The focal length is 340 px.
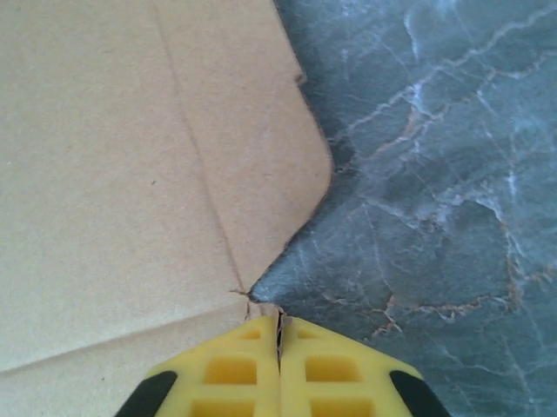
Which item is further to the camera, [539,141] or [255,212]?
[255,212]

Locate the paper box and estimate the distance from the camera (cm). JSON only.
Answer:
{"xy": [113, 156], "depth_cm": 12.9}

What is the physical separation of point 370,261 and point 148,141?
0.087 meters

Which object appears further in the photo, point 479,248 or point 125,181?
point 125,181

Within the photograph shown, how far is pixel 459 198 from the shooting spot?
0.086 metres

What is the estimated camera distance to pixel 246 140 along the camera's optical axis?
10.8 cm

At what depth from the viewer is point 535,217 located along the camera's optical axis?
0.080 meters

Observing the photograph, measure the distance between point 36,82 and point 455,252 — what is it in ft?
0.564

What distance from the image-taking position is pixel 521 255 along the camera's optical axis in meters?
0.081

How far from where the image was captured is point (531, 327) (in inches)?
3.19

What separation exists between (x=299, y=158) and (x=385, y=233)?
3.3cm

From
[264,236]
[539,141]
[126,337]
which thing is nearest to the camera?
[539,141]

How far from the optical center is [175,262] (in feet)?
0.394

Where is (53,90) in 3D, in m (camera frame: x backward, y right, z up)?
(-0.140, -0.095, 0.048)

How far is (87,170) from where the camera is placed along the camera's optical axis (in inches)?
5.28

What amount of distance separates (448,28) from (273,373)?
0.091m

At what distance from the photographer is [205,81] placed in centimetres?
11.3

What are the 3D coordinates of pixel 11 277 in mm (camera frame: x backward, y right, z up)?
(-152, -122, -33)
